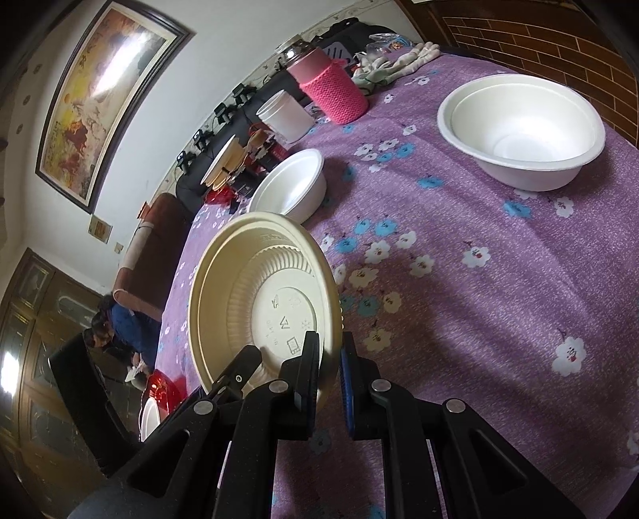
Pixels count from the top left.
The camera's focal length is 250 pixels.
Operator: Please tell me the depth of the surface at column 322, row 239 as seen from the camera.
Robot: 26.8 cm
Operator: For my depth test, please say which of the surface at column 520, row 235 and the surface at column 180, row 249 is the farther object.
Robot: the surface at column 180, row 249
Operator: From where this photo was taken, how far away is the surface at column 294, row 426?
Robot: 6.6 cm
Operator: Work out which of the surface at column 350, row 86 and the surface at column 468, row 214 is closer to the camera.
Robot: the surface at column 468, row 214
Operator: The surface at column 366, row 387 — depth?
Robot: 7.8 cm
